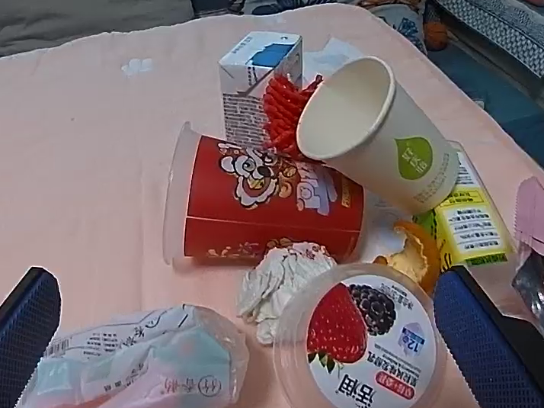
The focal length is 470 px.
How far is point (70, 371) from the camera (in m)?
0.185
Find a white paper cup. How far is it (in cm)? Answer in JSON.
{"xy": [402, 155], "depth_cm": 23.7}
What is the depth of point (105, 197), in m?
0.366
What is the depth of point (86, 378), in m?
0.183
